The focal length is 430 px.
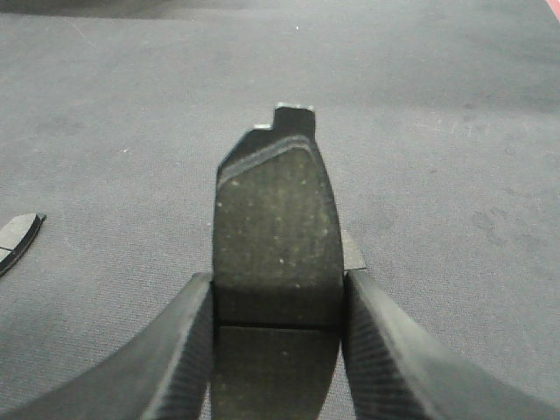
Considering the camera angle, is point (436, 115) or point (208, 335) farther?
point (436, 115)

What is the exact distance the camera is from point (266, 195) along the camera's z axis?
0.10m

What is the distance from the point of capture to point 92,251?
43.1 cm

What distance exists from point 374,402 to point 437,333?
28.6 cm

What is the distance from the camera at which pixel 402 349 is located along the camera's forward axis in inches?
3.12

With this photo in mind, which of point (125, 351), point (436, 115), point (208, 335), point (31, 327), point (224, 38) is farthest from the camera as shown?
point (224, 38)

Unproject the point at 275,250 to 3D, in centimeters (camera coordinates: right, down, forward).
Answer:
(-0.1, 1.4, 10.7)

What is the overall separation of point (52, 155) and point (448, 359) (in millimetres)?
578

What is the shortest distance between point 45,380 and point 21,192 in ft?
0.81

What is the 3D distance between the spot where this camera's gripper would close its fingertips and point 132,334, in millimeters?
286

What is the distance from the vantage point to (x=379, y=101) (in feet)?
1.98

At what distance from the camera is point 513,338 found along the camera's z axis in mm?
340

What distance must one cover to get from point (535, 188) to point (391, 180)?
14.6cm

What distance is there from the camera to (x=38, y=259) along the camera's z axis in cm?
42.9

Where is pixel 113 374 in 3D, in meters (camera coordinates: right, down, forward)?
(-0.027, 0.029, 0.070)

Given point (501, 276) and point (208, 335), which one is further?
point (501, 276)

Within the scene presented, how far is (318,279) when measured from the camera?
0.360ft

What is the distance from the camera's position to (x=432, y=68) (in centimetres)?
66.2

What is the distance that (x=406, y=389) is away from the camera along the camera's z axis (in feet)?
0.23

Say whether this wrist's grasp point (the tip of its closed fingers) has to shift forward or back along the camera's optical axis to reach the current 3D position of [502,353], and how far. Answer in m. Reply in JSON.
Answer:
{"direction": "forward", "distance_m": 0.212}

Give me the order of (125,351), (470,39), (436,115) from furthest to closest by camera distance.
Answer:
1. (470,39)
2. (436,115)
3. (125,351)

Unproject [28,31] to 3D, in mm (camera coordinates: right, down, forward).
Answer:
(-503, -329, 867)

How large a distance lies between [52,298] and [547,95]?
0.64 m

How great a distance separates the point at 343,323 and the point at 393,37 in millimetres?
729

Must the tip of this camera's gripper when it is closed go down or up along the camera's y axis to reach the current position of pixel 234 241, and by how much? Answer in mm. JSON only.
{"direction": "up", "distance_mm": 19}

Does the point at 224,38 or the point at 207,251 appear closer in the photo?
the point at 207,251

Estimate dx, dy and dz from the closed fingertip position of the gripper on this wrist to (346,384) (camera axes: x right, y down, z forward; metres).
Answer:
(0.049, 0.110, 0.202)
